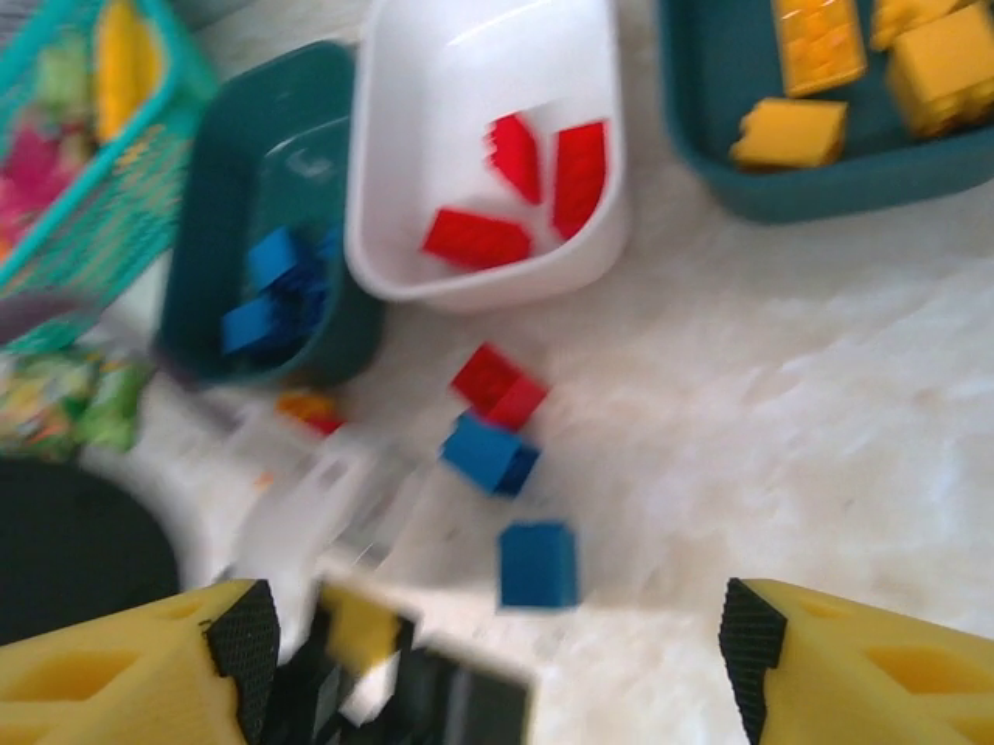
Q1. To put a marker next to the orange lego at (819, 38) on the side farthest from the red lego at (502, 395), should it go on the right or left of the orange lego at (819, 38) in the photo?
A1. Right.

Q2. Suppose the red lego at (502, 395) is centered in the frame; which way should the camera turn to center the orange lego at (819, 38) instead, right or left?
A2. Right.

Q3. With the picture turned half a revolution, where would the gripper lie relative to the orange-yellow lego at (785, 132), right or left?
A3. Right.

